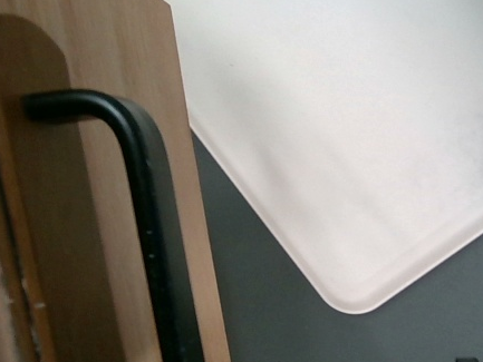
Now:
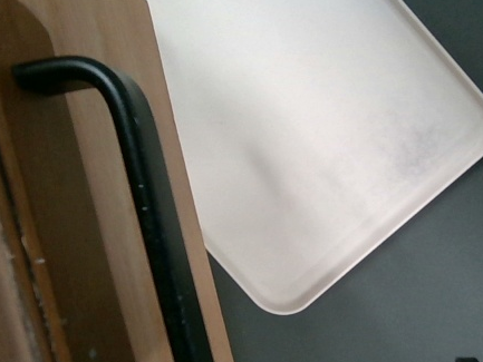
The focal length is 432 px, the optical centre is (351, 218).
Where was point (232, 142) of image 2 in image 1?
[313, 133]
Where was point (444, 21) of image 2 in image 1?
out of view
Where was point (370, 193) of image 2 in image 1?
[452, 196]
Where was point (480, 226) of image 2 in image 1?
out of view
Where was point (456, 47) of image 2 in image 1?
out of view
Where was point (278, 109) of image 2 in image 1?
[364, 104]
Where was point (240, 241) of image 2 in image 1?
[312, 235]
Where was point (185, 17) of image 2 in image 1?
[275, 1]
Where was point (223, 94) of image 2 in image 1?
[308, 83]
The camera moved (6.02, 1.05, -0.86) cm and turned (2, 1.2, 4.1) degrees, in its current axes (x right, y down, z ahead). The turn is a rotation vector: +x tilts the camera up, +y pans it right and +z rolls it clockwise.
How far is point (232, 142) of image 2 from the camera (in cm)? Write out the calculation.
In image 1: (313, 133)
Lens distortion: small
With the camera's turn undone = (313, 133) rotated by (-2, -1.2, -4.1) degrees = (299, 152)
Shift in x = 299 − 232 = 67 px
Pixels from centre = 299 − 351 = -52 px
Depth = (focal length × move right − pixels from centre × move ahead) ÷ shift = (432 × 6.02 − (-52) × (-0.86)) ÷ 67 = (2600.64 − 44.72) ÷ 67 = 2555.92 ÷ 67 = 38.1 cm
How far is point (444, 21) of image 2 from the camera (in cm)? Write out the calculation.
In image 1: out of view, so can't triangulate
Depth ≈ 35.7 cm
